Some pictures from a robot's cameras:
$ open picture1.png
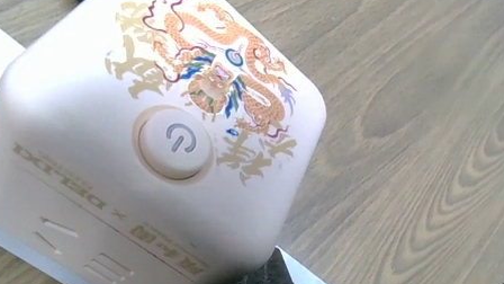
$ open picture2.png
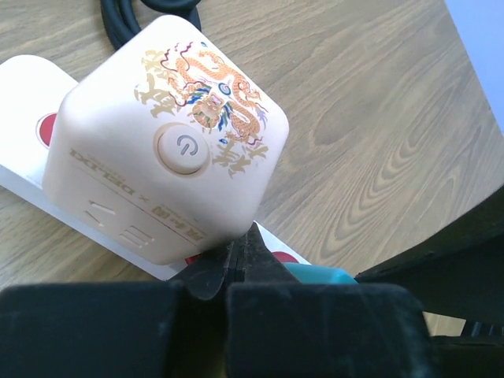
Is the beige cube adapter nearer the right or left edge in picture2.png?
Left
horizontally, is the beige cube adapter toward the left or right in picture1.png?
Left
